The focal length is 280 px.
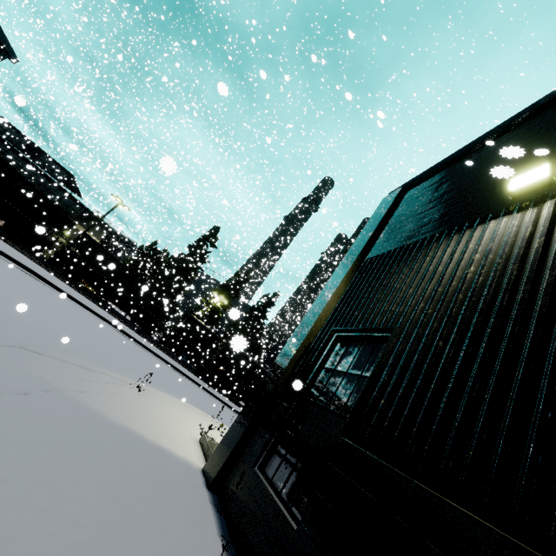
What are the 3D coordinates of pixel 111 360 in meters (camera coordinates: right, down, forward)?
(-5.70, 2.81, 9.53)

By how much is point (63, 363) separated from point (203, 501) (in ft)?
11.2

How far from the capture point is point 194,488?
402cm

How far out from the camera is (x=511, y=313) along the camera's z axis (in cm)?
259

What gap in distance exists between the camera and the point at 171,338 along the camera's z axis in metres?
32.6

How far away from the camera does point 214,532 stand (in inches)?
131

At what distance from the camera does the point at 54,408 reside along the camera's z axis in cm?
334

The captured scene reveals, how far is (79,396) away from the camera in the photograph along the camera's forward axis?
4.15 metres

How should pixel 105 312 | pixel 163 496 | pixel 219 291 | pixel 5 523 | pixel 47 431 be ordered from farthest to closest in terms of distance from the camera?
1. pixel 219 291
2. pixel 105 312
3. pixel 163 496
4. pixel 47 431
5. pixel 5 523

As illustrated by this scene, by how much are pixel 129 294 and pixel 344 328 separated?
3038cm

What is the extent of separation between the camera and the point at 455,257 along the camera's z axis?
12.5ft

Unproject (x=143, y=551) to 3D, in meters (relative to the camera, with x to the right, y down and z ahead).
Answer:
(-1.10, 2.24, 2.28)

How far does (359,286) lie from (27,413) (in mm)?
5152

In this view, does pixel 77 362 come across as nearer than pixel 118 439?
No

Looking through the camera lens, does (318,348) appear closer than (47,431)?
No

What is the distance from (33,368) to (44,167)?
45952mm

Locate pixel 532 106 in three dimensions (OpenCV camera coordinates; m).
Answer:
(4.36, -2.94, 4.77)

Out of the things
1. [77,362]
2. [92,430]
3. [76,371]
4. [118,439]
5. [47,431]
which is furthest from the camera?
[77,362]

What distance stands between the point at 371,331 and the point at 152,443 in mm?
3915

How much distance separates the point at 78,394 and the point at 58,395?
52 cm

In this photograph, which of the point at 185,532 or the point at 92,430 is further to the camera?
the point at 92,430

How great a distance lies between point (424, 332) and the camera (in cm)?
329

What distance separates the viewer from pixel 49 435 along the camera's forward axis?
281 cm
